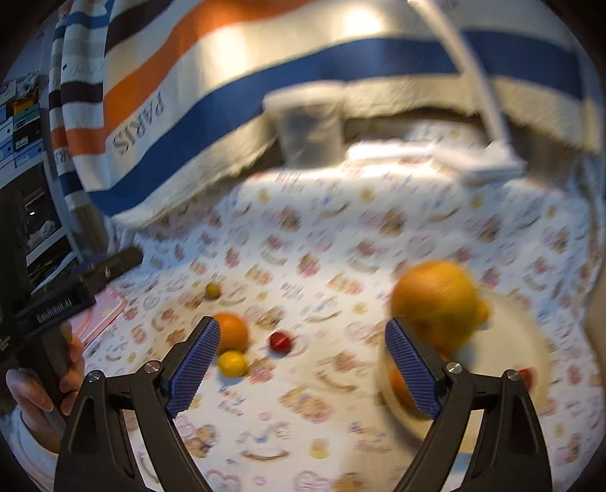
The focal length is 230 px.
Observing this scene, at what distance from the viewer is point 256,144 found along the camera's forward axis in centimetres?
27.4

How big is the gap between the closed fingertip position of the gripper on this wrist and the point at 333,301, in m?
0.163

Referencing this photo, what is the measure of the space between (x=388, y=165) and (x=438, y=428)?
26.4cm

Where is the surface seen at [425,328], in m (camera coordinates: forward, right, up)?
(0.163, 0.098, -0.059)

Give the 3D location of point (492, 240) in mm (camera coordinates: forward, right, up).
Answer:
(222, 239, 19)

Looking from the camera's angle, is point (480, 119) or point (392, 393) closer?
point (392, 393)

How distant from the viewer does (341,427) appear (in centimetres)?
15.4

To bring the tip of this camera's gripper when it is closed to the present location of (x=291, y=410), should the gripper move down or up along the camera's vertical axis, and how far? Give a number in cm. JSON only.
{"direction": "down", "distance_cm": 10.2}

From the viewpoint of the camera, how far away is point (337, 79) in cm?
24.3

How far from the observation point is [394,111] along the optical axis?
9.45 inches

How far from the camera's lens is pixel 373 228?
0.898 ft

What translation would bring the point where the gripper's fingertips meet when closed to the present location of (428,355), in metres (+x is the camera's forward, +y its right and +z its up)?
(-0.053, 0.049, -0.003)

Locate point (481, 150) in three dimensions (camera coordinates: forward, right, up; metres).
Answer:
(0.217, 0.235, 0.138)

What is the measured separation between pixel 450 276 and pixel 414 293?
33 millimetres

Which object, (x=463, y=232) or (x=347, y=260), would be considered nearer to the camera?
(x=463, y=232)

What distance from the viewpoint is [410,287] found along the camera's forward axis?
169mm

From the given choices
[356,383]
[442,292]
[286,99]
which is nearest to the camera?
[442,292]

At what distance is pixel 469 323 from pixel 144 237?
1.883 ft

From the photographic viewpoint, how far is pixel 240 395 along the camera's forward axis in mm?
190

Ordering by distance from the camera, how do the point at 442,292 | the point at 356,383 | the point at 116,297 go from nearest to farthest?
1. the point at 442,292
2. the point at 356,383
3. the point at 116,297

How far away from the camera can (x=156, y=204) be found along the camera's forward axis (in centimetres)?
30.8

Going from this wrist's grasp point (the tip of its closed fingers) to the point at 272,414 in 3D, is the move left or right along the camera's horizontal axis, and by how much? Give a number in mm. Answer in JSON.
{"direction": "left", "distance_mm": 28}

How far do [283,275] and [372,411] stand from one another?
0.227 meters

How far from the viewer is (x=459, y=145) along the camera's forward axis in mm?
263

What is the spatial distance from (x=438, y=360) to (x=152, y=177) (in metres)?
0.396

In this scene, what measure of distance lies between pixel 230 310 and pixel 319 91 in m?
0.295

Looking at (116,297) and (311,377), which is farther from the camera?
(116,297)
